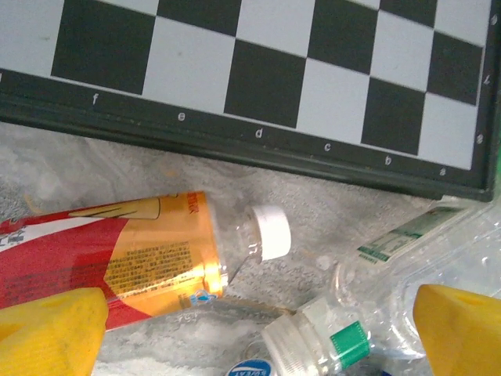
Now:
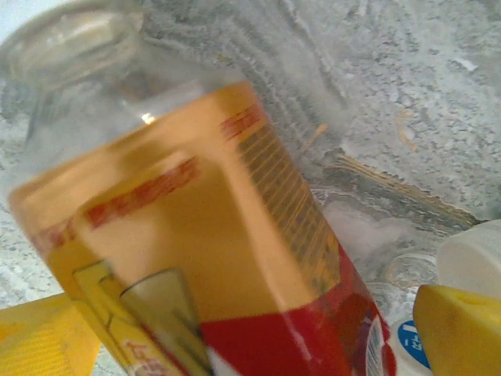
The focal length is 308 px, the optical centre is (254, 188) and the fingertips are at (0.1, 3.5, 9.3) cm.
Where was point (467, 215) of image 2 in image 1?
[285, 309]
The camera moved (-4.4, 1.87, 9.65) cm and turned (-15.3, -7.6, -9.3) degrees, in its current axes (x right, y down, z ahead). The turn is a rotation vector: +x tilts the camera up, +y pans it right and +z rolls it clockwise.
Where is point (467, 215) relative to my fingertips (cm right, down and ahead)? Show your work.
Same point in image 1: (285, 309)
Lens distortion: small
Without the rotation = (285, 309) rotated by (15.3, 7.6, 9.3) degrees = (311, 229)
Shift in x = 311 - 467 = -156 px
Pixels from centre = 311 - 254 = 57 px
Depth = (focal length * move right - pixels from centre * move ahead) / shift = (308 * (-4.4) - 57 * 9.65) / (-156) = (-1355.2 - 550.05) / (-156) = -1905.25 / (-156) = 12.2 cm
Right of the camera ~ 8.6 cm
Down from the camera ~ 1.1 cm
Offset = (right, down, depth) - fingertips = (8.6, 1.1, 12.2) - (0.1, 3.5, 9.3) = (8.5, -2.4, 2.9) cm
Would closing now pinch that exact spot? no
